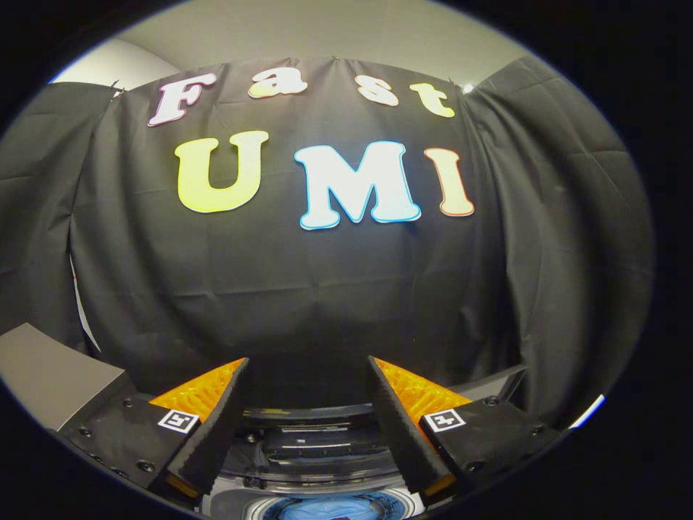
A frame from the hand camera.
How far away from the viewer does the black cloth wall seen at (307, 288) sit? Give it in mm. 661 mm
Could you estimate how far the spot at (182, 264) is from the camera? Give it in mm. 594 mm
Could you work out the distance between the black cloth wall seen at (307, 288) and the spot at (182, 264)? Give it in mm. 401 mm
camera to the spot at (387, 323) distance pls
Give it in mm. 710 mm
